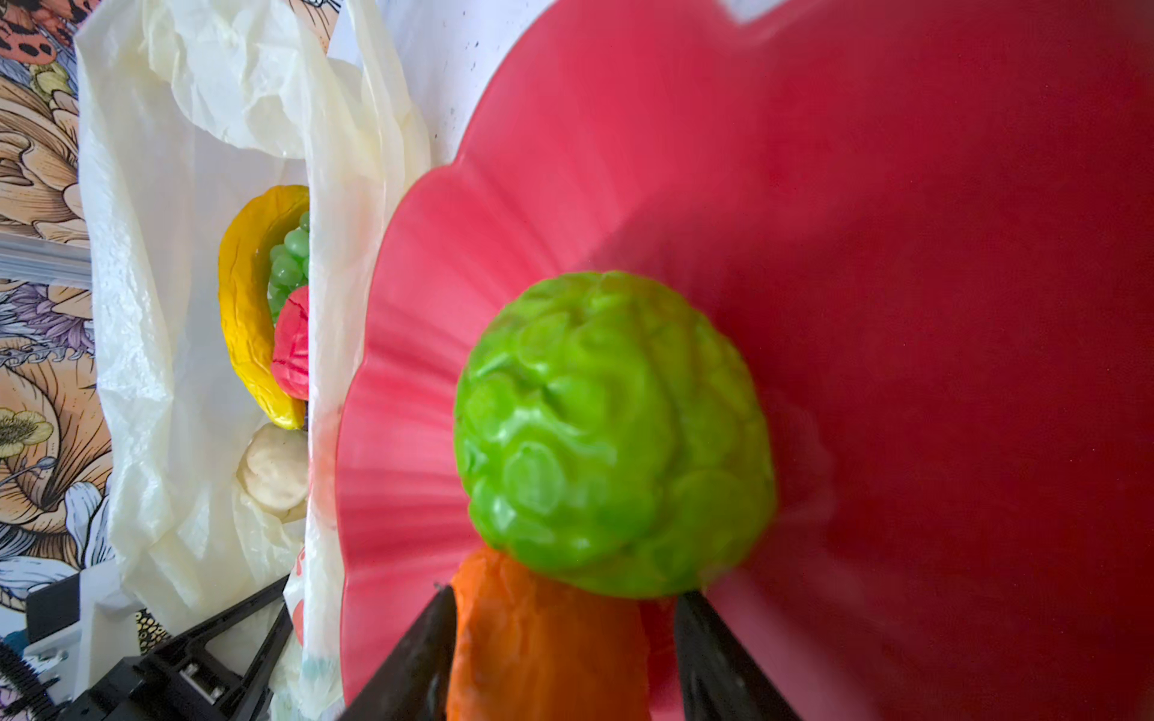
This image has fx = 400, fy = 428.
width of the bumpy green fruit seen at [612, 430]? Use a full sentence. The width of the bumpy green fruit seen at [612, 430] is 6.8 centimetres.
How far off is the bumpy green fruit seen at [612, 430] from whoever took this picture? Use a full sentence. From the viewpoint of this photo, the bumpy green fruit seen at [612, 430] is 7.5 centimetres away.
